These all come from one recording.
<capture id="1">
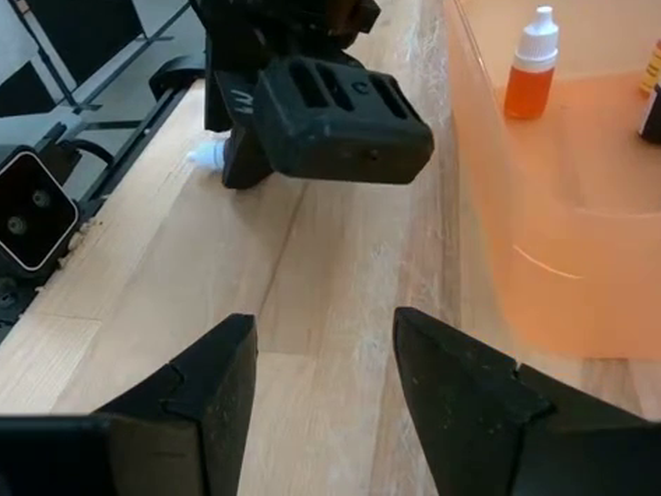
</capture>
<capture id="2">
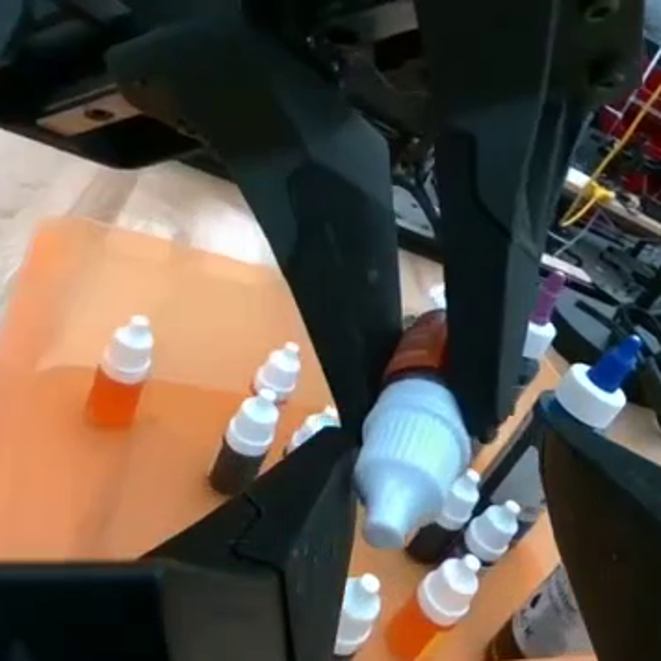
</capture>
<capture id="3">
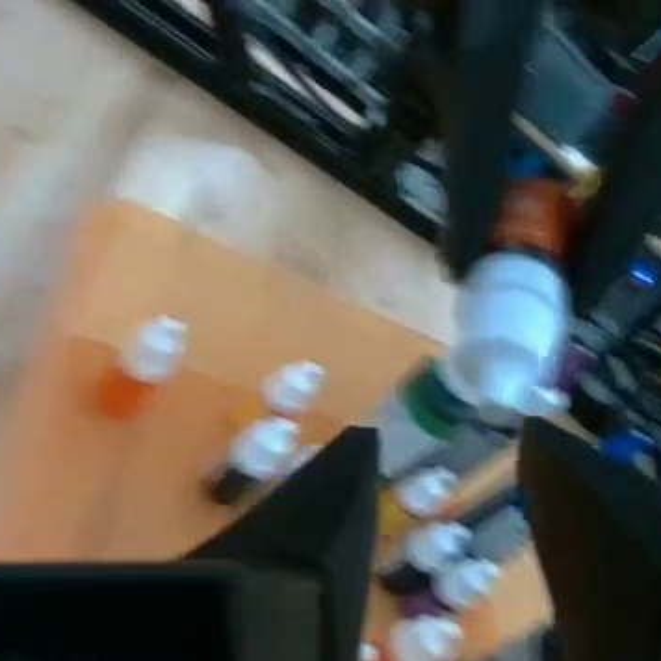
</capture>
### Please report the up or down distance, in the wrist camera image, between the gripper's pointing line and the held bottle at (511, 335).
Up 2.4 cm.

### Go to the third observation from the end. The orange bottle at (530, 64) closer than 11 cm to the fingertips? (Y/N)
N.

